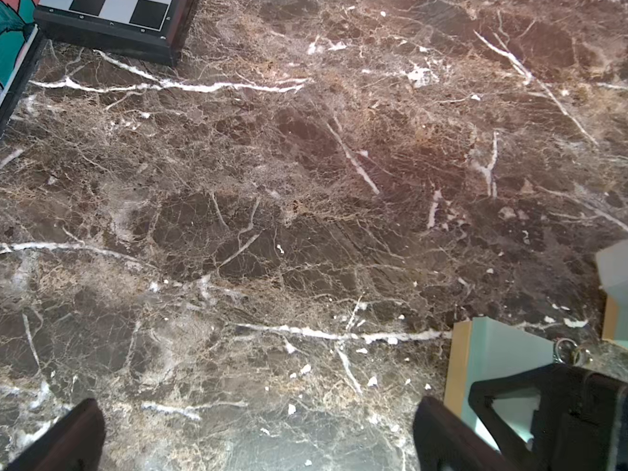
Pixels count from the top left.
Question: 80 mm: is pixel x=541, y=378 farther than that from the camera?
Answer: yes

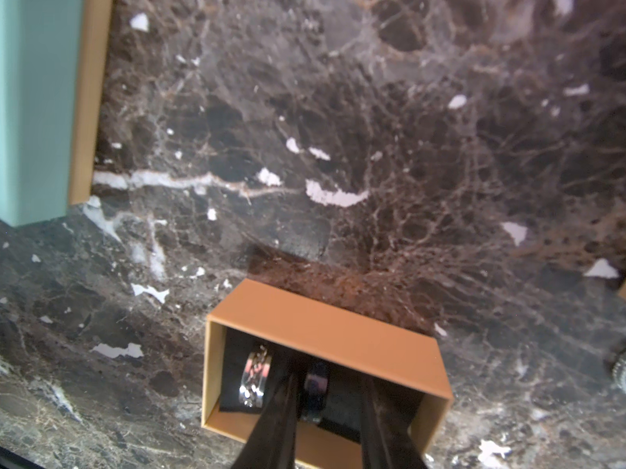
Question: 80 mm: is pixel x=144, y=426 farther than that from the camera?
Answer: yes

